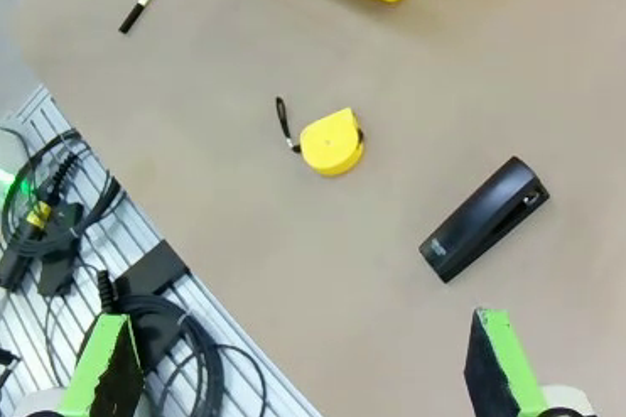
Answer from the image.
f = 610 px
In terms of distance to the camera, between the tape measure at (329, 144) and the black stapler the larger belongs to the tape measure.
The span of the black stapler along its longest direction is 11.2 centimeters.
